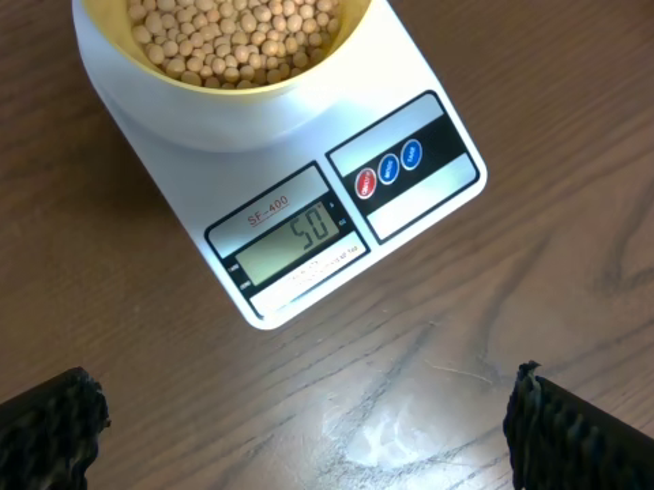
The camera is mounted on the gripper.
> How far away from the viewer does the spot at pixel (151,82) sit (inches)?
Estimated at 7.3 in.
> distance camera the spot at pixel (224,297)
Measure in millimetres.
Approximately 237 mm.
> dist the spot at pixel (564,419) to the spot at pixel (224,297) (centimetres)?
Around 18.3 cm.
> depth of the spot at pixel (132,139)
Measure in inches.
It's 8.3 in away.
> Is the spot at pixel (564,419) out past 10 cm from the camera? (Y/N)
N
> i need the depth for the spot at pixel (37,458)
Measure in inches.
About 3.1 in from the camera.
